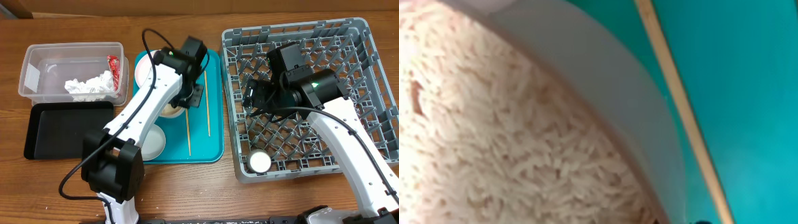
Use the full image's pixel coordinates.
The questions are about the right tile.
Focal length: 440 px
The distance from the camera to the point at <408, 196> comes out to 133 mm.
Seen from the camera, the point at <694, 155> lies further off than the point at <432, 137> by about 103 mm.
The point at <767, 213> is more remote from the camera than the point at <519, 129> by 123 mm.
